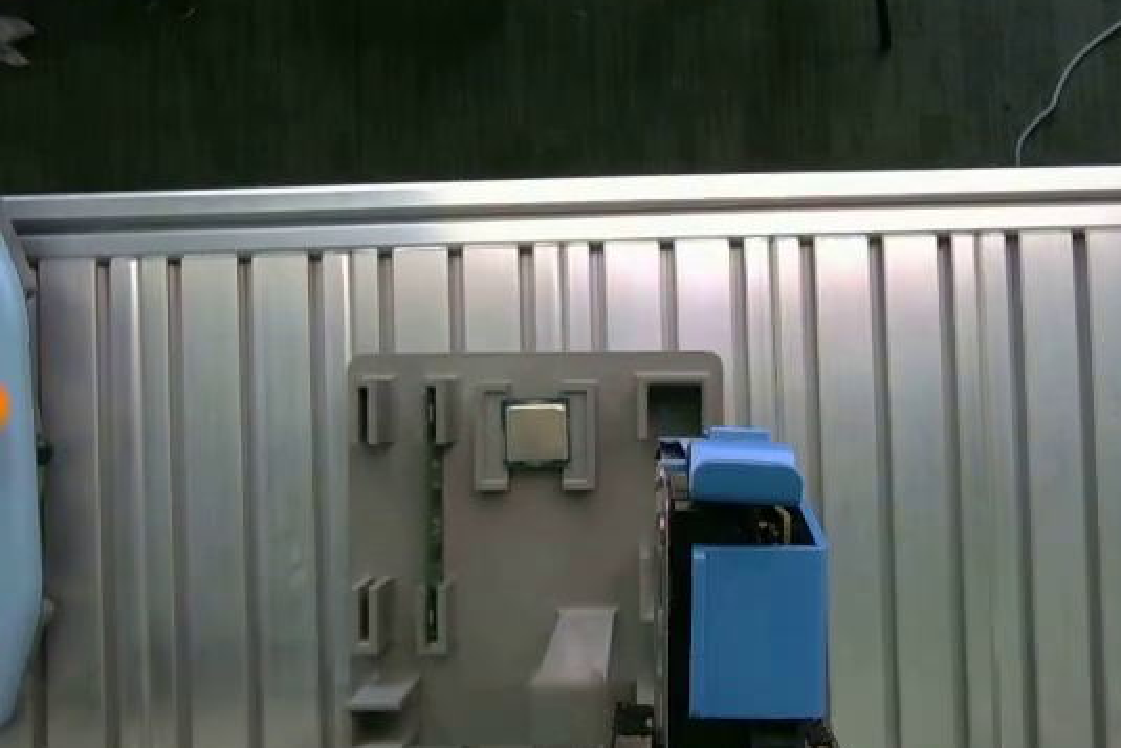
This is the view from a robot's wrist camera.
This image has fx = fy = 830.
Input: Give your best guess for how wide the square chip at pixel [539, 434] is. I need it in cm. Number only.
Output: 3.2
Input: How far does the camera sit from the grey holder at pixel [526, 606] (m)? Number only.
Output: 0.454
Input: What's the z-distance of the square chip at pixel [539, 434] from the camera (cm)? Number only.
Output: 44.3
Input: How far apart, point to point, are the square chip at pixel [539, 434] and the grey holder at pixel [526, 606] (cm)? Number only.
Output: 9.6
